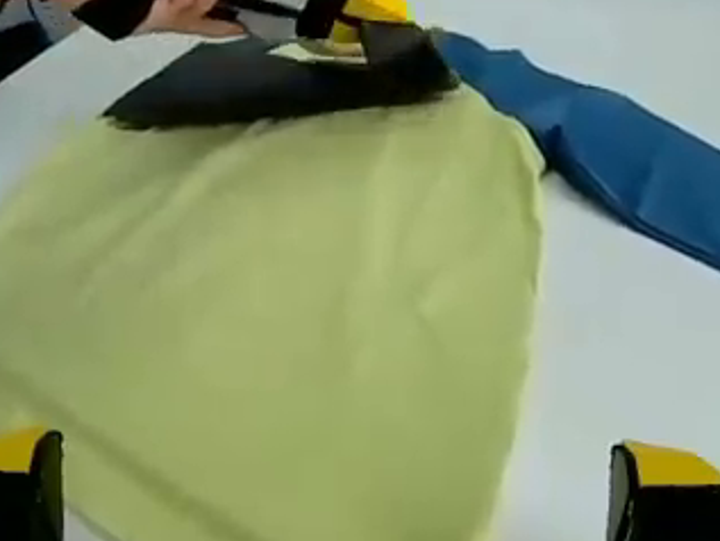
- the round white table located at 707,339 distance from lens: 17.3 cm
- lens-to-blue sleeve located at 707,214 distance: 21.9 cm
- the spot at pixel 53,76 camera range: 46.9 cm
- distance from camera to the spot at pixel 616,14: 43.2 cm
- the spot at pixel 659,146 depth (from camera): 26.2 cm
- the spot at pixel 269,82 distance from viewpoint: 35.1 cm
